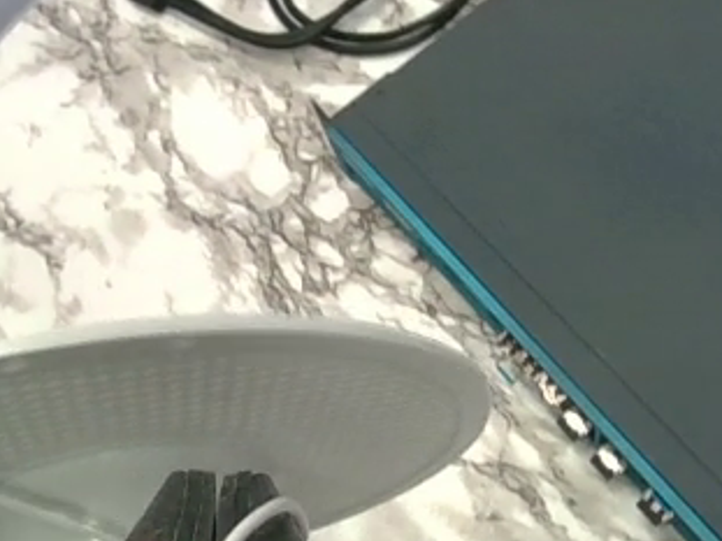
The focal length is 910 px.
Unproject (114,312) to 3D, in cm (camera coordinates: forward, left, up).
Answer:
(52.9, 14.6, -2.5)

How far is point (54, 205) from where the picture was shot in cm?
57.4

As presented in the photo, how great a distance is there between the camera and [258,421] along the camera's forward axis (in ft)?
0.67

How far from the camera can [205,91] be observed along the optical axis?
0.58m

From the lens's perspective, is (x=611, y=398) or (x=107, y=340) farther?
(x=611, y=398)

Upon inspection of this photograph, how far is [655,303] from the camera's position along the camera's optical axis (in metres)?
0.42

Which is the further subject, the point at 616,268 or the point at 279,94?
the point at 279,94

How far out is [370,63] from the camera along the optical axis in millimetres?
561

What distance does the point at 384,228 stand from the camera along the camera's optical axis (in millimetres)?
512

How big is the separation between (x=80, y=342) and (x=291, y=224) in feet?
1.23

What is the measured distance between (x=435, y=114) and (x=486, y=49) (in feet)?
0.14

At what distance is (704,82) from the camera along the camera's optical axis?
18.00 inches

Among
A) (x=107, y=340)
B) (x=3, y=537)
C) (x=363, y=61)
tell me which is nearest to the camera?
(x=107, y=340)

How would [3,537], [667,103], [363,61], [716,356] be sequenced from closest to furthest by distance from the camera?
[3,537], [716,356], [667,103], [363,61]

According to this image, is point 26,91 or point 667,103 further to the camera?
point 26,91

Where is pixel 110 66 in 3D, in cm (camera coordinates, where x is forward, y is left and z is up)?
(61.3, 16.8, 13.6)

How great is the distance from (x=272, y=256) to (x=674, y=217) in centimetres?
21.1

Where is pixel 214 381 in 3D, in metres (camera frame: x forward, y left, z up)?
(0.181, 0.030, -0.022)

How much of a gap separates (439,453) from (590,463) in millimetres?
200

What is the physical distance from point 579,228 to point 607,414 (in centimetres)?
9.0

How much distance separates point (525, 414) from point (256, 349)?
0.30 m

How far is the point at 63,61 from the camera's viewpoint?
624 millimetres

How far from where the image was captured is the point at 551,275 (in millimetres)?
433
